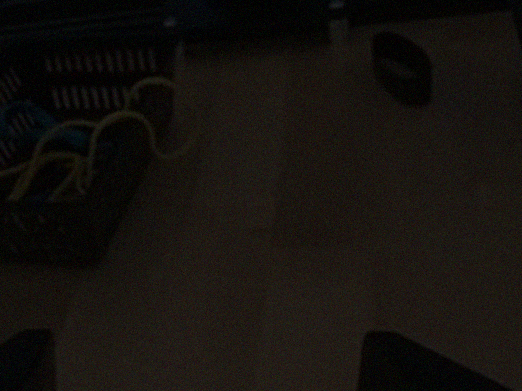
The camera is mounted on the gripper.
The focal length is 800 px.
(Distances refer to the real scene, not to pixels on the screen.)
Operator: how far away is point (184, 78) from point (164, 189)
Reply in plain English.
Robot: Somewhere around 112 mm.
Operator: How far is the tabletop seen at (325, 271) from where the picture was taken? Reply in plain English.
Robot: Looks like 374 mm.
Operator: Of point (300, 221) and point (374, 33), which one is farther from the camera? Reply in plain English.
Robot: My answer is point (374, 33).
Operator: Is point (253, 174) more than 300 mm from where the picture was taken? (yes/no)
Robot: Yes
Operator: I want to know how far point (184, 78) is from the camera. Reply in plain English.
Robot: Close to 520 mm.
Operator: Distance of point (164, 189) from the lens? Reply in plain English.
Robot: Around 435 mm.
